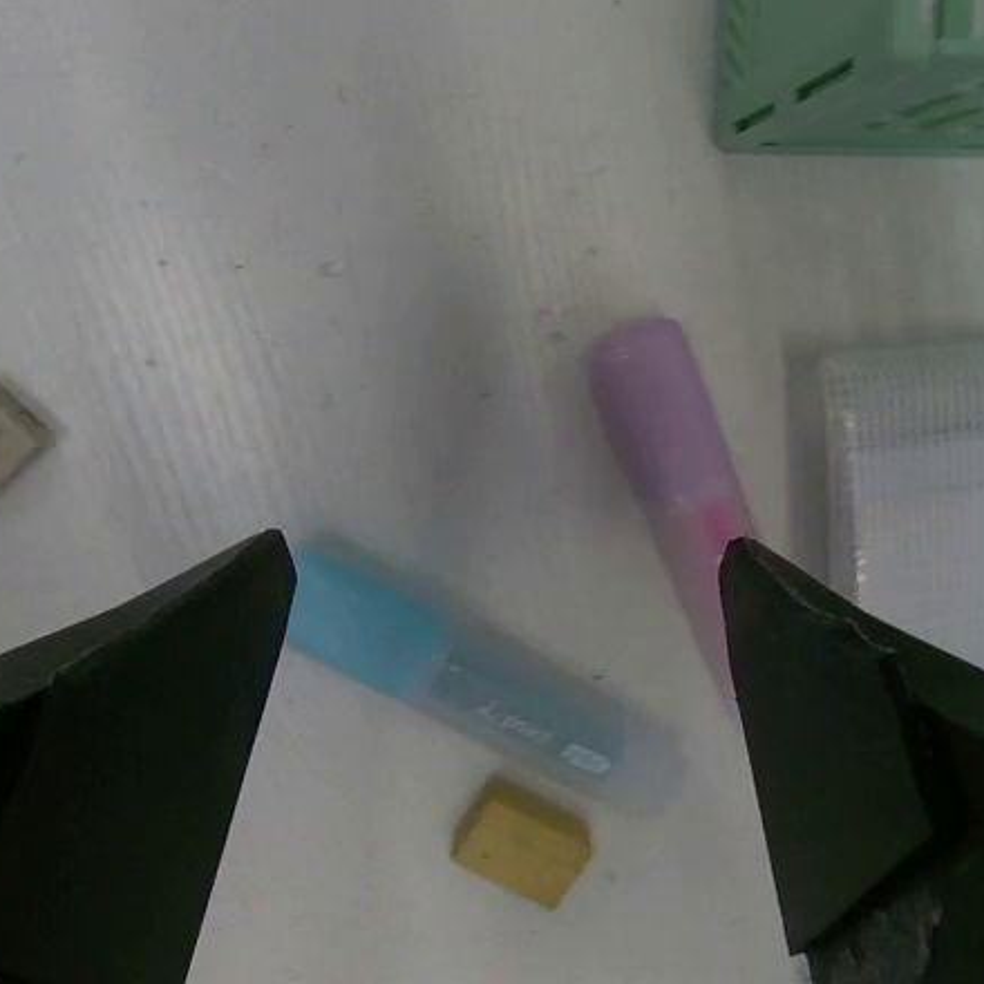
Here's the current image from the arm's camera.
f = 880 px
If the wrist camera were rolled a full turn about its viewing axis before the shot, which side of the blue marker seen at column 484, row 683 would the purple marker seen at column 669, row 466 appear on, right or left?
right

In the camera image, is it false that the purple marker seen at column 669, row 466 isn't on the blue marker seen at column 484, row 683's left?
no

